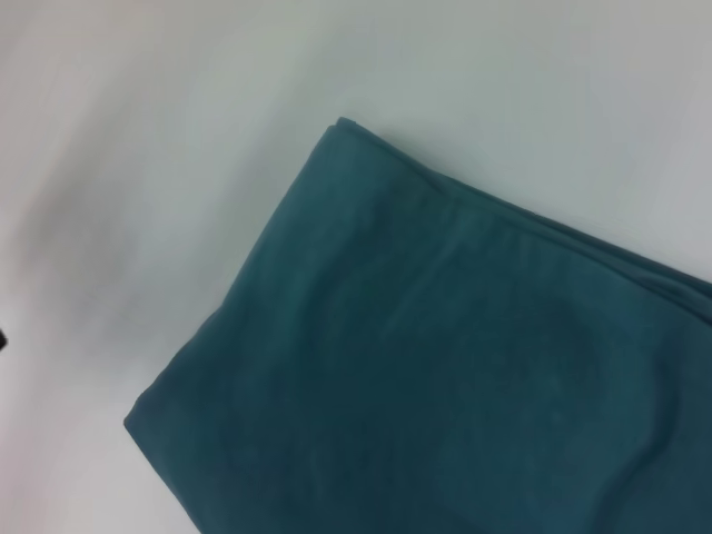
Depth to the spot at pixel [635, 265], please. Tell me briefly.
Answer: Somewhere near 308 millimetres.
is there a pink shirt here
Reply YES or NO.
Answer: NO
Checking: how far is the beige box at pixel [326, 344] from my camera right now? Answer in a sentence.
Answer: No beige box in view, so I can't say.
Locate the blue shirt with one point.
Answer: [445, 367]
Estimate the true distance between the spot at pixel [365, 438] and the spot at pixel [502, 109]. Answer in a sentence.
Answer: I'd say 187 millimetres.
